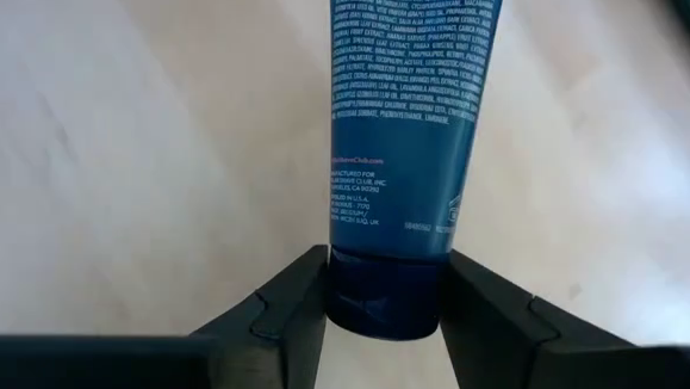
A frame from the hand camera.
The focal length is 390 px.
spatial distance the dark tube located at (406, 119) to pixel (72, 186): 10.0 centimetres.
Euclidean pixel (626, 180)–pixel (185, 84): 19.1 centimetres.
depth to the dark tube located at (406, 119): 8.3 centimetres.
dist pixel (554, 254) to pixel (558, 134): 5.2 centimetres.
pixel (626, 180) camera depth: 17.6 centimetres.
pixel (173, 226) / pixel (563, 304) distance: 15.2 centimetres.
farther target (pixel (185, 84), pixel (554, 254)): Pixel (554, 254).
